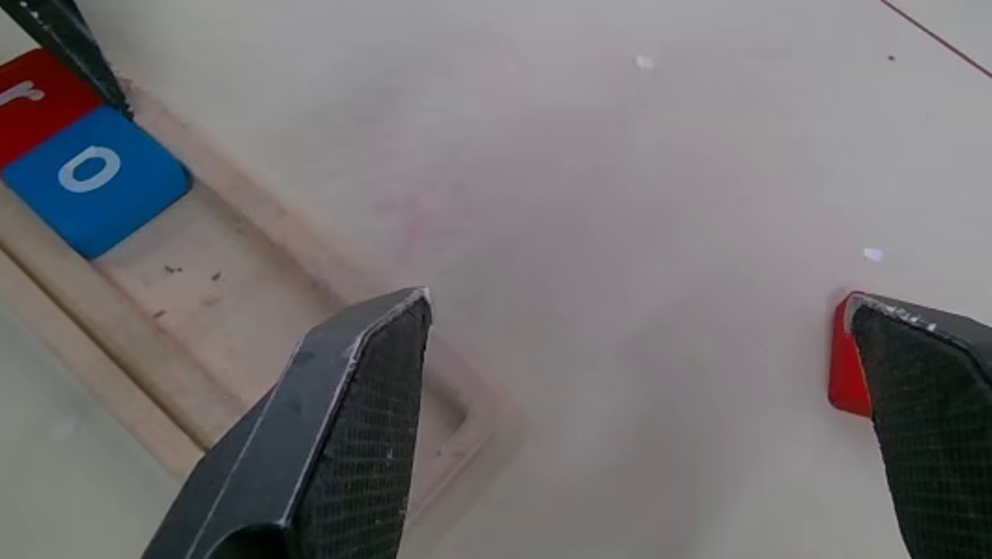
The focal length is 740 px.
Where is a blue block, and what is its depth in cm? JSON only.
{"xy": [98, 180], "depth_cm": 18.1}
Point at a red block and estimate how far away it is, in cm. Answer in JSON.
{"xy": [6, 111], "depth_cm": 18.8}
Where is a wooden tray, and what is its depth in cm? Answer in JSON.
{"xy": [180, 324], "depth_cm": 16.7}
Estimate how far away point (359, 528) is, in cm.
7.1
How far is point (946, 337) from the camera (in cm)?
7.8
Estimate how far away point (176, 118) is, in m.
0.197
